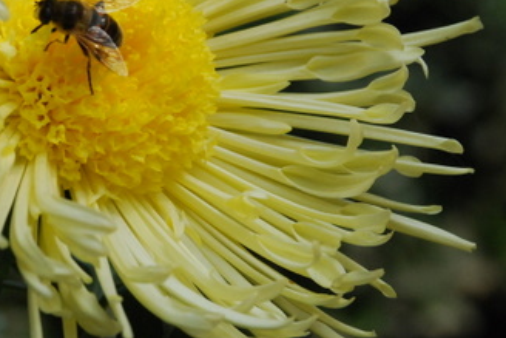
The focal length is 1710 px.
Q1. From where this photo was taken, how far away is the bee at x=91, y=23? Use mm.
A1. 242 millimetres, roughly.

